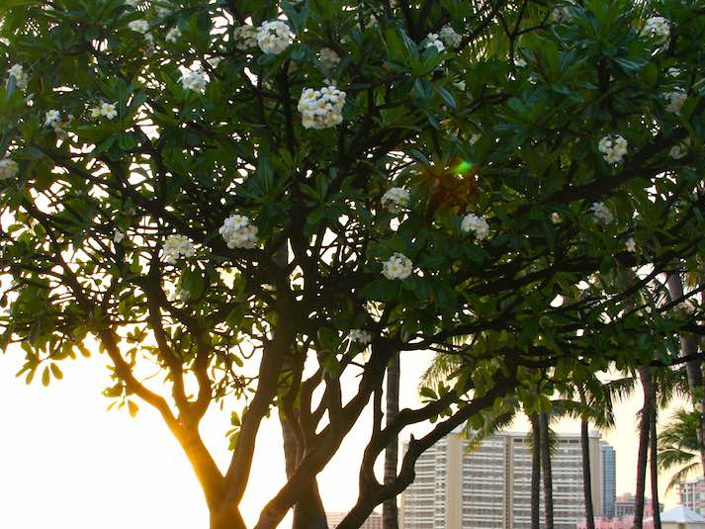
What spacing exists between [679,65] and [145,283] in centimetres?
389

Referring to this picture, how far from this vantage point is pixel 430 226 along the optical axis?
692cm

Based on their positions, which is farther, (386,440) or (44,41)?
(386,440)

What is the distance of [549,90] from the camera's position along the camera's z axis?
613 cm

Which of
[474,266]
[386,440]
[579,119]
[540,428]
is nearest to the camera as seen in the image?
[579,119]

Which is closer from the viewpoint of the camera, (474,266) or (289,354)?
(474,266)

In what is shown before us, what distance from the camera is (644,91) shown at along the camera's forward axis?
21.0ft

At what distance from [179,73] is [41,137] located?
3.57 ft

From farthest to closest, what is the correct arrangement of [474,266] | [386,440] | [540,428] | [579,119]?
[540,428], [386,440], [474,266], [579,119]

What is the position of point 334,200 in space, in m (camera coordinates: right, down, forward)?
(-0.11, -0.40, 6.88)

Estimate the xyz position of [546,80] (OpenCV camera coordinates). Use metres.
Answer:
(1.07, -1.02, 6.17)

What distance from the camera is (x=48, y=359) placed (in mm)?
9664

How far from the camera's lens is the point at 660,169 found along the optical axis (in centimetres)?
718

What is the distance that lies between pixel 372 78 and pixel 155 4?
163 cm

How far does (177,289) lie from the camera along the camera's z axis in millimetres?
8816

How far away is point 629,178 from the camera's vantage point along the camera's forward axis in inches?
279

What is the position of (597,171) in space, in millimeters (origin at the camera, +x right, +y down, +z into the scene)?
(1479, -559, 6722)

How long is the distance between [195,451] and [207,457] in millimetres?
110

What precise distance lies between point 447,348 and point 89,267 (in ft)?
10.3

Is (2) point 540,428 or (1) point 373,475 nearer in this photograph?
(1) point 373,475

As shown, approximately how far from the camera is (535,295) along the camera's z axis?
809cm

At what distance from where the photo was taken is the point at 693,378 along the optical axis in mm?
22446

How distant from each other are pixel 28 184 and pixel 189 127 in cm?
121
